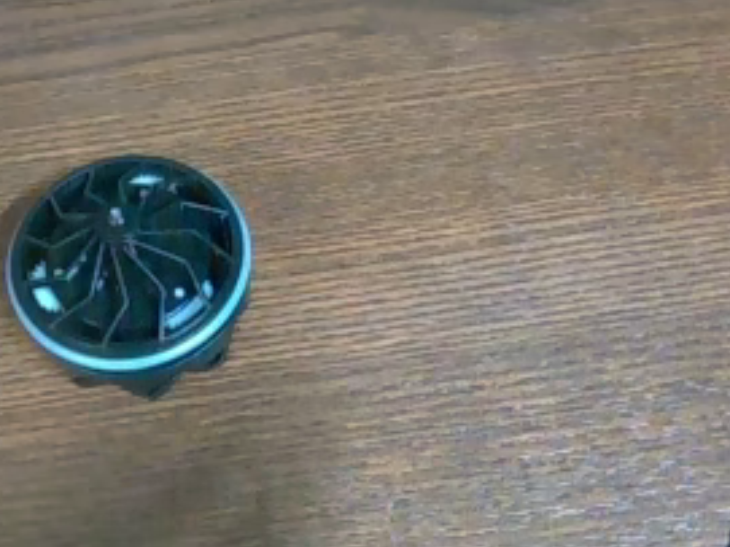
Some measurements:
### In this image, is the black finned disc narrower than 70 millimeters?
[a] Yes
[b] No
[a] Yes

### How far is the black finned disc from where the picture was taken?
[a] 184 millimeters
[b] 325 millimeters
[a] 184 millimeters

